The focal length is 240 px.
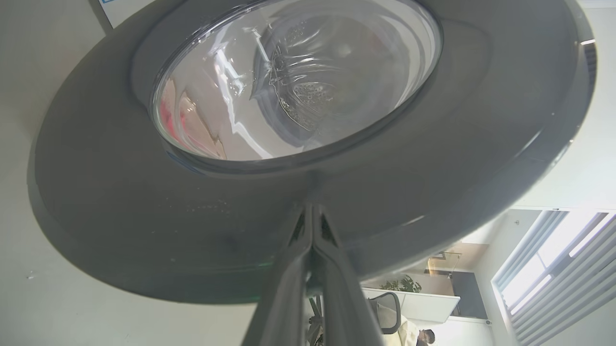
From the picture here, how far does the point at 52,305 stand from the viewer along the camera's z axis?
1.318ft

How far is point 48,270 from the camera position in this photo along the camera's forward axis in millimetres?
399
